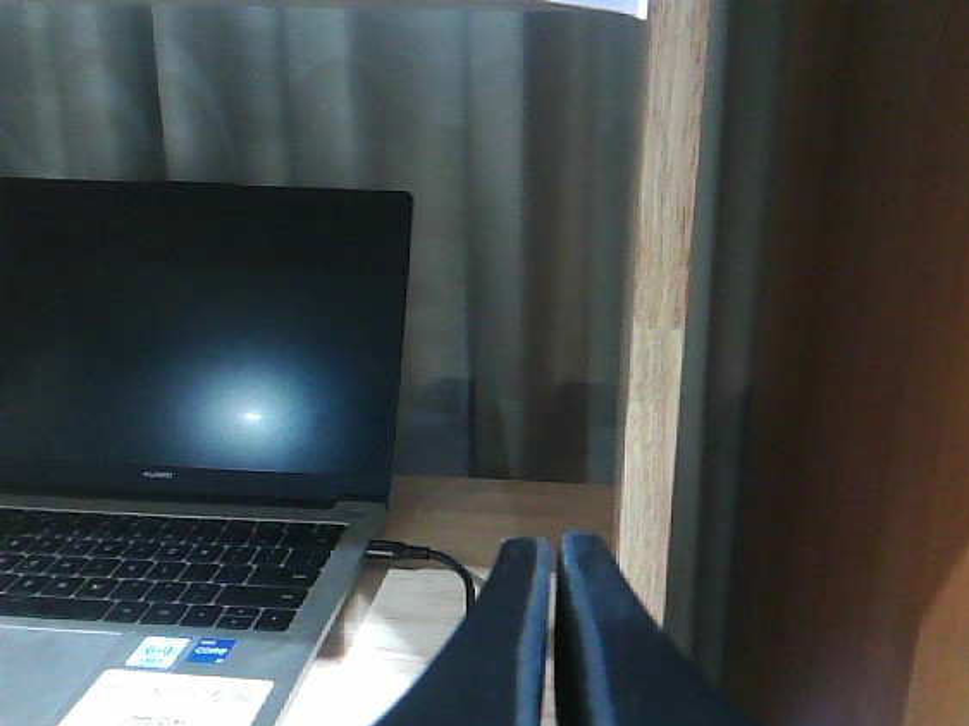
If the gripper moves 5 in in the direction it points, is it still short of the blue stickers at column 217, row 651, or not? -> yes
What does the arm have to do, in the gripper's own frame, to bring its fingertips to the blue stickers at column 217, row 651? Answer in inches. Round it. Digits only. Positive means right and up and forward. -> -6, -8, 9
